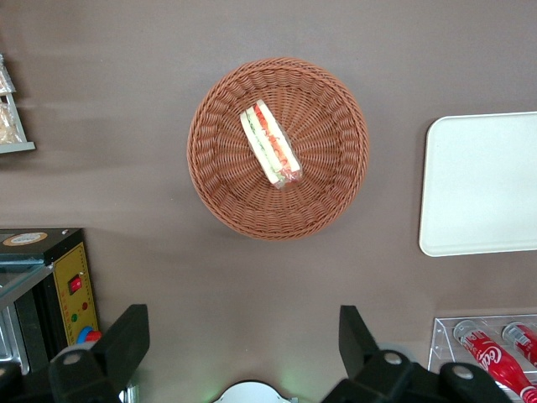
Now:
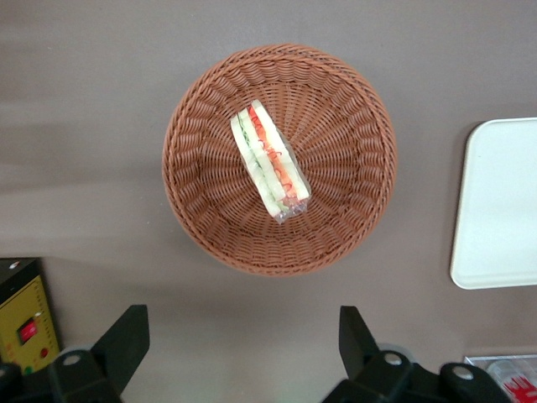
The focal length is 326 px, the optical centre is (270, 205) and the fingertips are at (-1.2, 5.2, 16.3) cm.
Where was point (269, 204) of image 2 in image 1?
[270, 174]
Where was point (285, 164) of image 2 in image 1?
[282, 146]
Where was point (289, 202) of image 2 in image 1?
[285, 173]
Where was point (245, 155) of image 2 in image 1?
[251, 141]
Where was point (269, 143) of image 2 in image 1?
[270, 131]
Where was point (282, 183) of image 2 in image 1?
[280, 160]
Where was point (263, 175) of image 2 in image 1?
[266, 154]
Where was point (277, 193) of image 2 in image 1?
[276, 166]
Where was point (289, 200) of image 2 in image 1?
[285, 171]
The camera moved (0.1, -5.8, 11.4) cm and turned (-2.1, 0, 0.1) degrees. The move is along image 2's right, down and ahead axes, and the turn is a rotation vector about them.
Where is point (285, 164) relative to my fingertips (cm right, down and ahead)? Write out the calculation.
Match in image 1: (282, 146)
Lens distortion: small
Corrected for the turn = (282, 146) rotated by (2.1, 0, -0.1) degrees = (282, 134)
Parallax in y = 134 - 164 = -30 px
Pixels from centre = 134 - 205 = -71 px
Depth = (focal length * move down - pixels from centre * move ahead) / parallax = (326 * (-5.8) - (-71) * 11.4) / (-30) = (-1890.8 - (-809.4)) / (-30) = -1081.4 / (-30) = 36.0 cm
Right of the camera = (x - centre x) * depth / focal length = (285 - 270) * 36.0 / 326 = 1.7 cm
Down from the camera = (y - centre y) * depth / focal length = (164 - 205) * 36.0 / 326 = -4.5 cm
From the fingertips = (right, down, depth) - fingertips = (1.7, -4.5, 36.0) - (-1.2, 5.2, 16.3) = (2.9, -9.7, 19.7) cm
Between the fingers? no
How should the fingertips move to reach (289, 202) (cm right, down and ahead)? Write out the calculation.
Match in image 1: (285, 173)
Lens distortion: small
Corrected for the turn = (285, 173) rotated by (2.1, 0, -0.1) degrees = (285, 161)
Parallax in y = 161 - 202 = -41 px
Pixels from centre = 161 - 205 = -44 px
Depth = (focal length * move down - pixels from centre * move ahead) / parallax = (326 * (-5.8) - (-44) * 11.4) / (-41) = (-1890.8 - (-501.6)) / (-41) = -1389.2 / (-41) = 33.9 cm
Right of the camera = (x - centre x) * depth / focal length = (289 - 270) * 33.9 / 326 = 2.0 cm
Down from the camera = (y - centre y) * depth / focal length = (202 - 205) * 33.9 / 326 = -0.3 cm
From the fingertips = (right, down, depth) - fingertips = (2.0, -0.3, 33.9) - (-1.2, 5.2, 16.3) = (3.2, -5.5, 17.6) cm
Between the fingers? no
